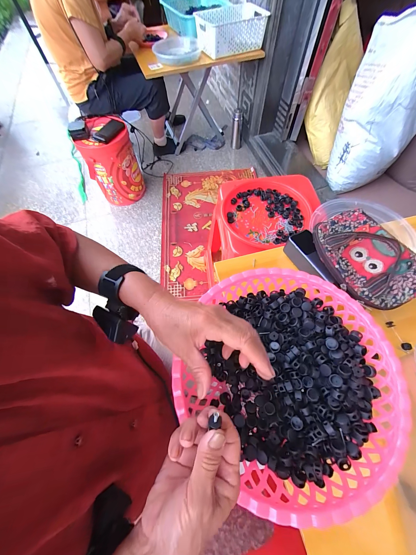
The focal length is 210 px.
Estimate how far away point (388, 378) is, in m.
0.288
